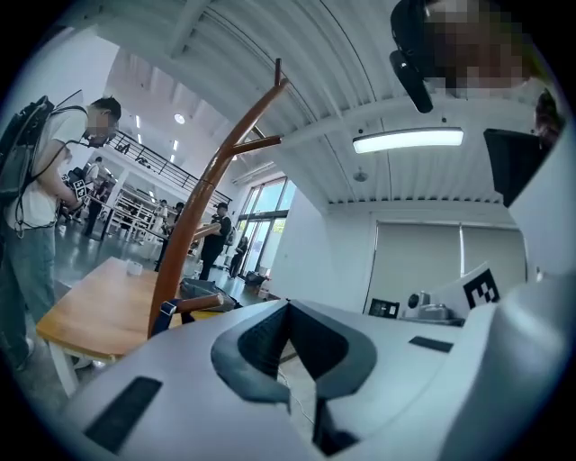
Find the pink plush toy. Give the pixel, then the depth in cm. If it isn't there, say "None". None
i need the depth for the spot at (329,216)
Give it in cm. 310
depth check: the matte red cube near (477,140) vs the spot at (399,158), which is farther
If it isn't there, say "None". None
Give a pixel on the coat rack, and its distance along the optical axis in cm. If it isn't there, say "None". (214,175), 18 cm
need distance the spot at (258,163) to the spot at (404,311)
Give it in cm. 700
